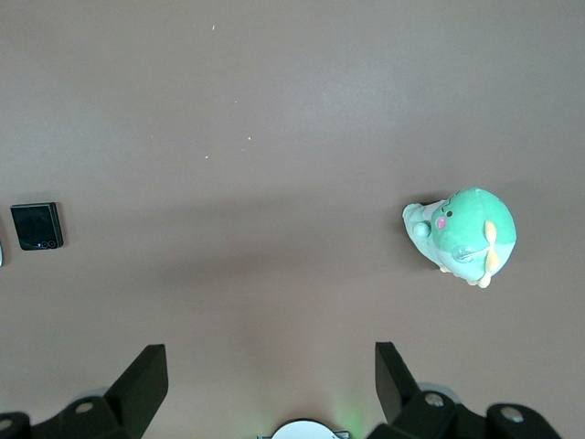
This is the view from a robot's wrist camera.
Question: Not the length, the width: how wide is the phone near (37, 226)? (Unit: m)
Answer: 0.076

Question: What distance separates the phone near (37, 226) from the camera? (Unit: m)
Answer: 0.623

